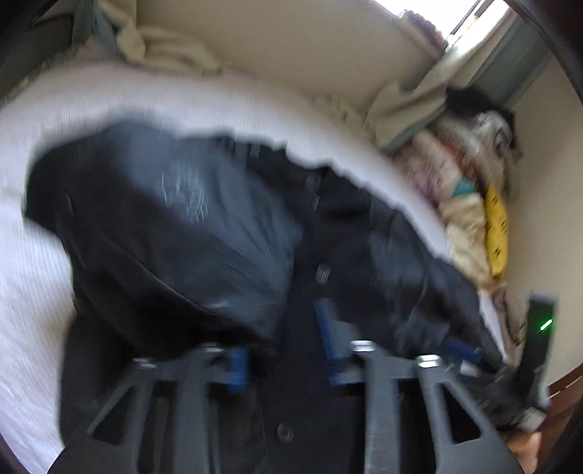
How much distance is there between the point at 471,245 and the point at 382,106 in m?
0.60

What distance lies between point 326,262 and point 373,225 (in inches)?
5.18

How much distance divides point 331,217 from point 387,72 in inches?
31.01

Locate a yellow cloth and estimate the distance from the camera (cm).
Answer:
[470,204], 56.5 cm

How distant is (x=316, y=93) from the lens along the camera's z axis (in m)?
0.74

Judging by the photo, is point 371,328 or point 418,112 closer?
point 371,328

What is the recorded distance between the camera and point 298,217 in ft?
0.91

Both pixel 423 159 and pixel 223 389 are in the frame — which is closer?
pixel 223 389

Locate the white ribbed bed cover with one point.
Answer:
(32, 277)

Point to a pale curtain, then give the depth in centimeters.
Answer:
(419, 91), 61.1 centimeters

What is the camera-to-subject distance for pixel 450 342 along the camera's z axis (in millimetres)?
243

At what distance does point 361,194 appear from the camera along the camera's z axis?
36.8 cm

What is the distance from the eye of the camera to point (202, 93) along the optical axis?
0.41m

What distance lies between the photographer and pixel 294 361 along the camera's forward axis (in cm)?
16.5

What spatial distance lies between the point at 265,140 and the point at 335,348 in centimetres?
39.8

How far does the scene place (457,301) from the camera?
28.4 cm

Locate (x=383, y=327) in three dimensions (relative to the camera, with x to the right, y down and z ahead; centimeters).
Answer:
(10.9, 10.6, 23.6)

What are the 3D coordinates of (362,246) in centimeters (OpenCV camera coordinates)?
(10.3, 1.3, 31.7)

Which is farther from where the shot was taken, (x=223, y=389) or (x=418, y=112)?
(x=418, y=112)

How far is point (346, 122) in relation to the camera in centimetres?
72.2
